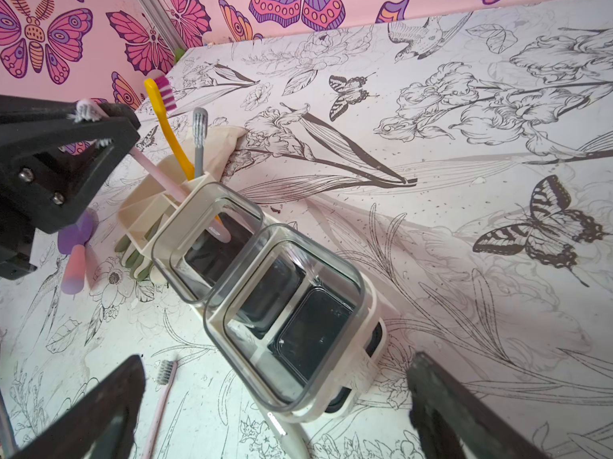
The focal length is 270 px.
the grey toothbrush at column 201, row 114 left-right offset: 5.5 centimeters left.
camera range to the grey toothbrush at column 201, row 114: 19.1 centimeters.
